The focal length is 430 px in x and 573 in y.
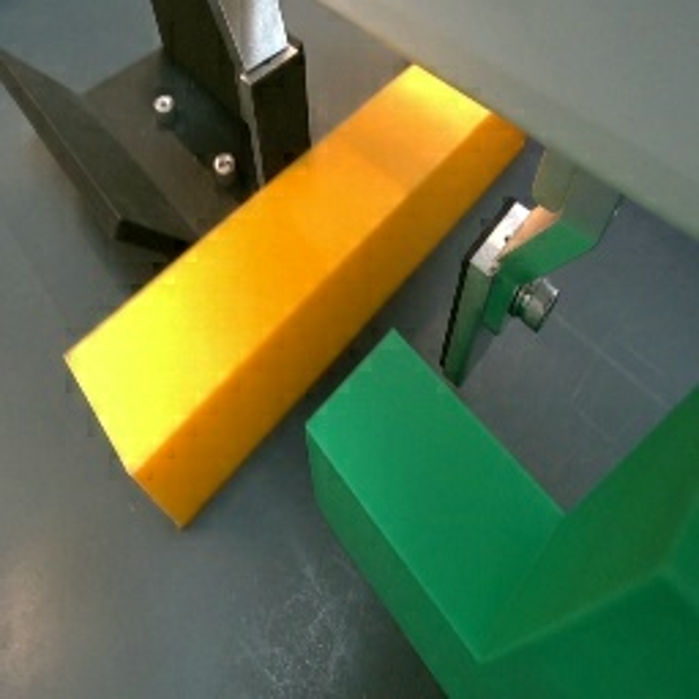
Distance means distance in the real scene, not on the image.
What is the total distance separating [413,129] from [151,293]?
0.100 meters

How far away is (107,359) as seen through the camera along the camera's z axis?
0.117 metres

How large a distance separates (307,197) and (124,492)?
9.5 centimetres

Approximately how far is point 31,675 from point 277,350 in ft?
0.314

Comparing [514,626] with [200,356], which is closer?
[514,626]

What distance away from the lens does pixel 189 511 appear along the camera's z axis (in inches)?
5.17

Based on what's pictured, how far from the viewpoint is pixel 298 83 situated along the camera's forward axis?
145mm

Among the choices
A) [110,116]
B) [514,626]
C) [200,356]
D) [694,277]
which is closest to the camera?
[514,626]

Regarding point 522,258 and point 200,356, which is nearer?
point 522,258

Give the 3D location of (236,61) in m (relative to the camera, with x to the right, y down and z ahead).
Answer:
(-0.034, -0.069, 0.135)

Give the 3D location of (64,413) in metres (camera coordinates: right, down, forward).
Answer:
(-0.100, 0.017, 0.151)

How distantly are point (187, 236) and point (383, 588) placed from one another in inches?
4.81

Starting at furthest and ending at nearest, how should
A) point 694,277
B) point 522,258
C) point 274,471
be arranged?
point 694,277
point 274,471
point 522,258

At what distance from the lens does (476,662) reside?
0.078 meters

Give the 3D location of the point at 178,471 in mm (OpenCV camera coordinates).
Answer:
(-45, 25, 117)

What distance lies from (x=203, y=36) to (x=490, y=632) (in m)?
0.212

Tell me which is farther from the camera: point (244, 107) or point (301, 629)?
point (244, 107)

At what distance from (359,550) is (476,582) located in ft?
0.127

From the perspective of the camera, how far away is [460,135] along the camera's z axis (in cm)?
15.4

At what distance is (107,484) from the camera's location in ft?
0.461

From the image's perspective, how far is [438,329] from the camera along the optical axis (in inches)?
6.45

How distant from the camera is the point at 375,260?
146mm

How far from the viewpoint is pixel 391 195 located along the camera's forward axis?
14.2 cm
